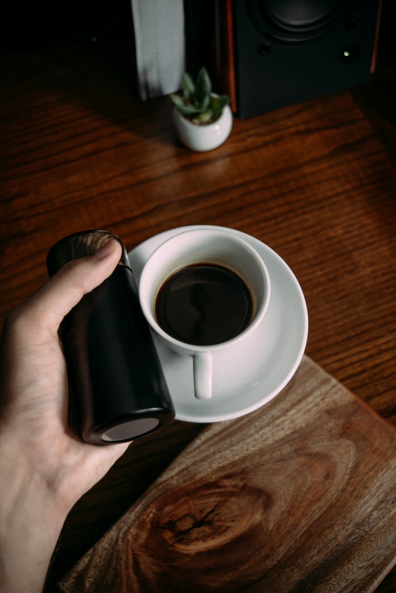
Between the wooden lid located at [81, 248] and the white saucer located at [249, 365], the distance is 0.146 m.
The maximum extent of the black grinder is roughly 0.134 m.
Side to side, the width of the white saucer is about 0.130 m.
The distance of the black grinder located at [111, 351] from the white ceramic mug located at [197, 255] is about 0.109 m.
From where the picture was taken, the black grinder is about 0.389 m away.
